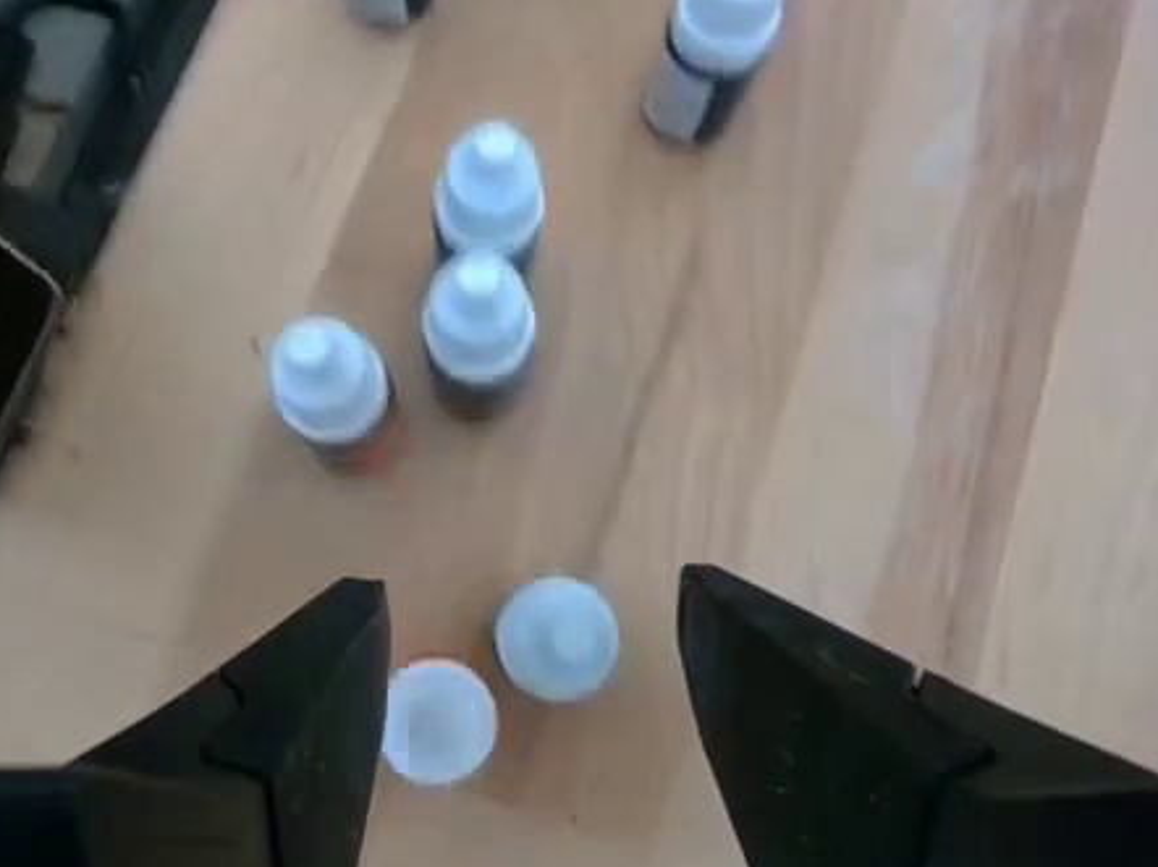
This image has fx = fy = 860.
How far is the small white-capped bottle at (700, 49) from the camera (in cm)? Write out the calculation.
Real size: about 1.6 cm
Edge pixels: (669, 39), (756, 67)
Apparent size = sqrt((756 - 669)^2 + (67 - 39)^2) = 91 px
Distance from the camera = focal length * real size / apparent size = 860 * 1.6 / 91 = 15.1 cm
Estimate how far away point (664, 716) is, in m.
0.151
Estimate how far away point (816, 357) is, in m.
0.164
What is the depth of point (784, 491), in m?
0.159
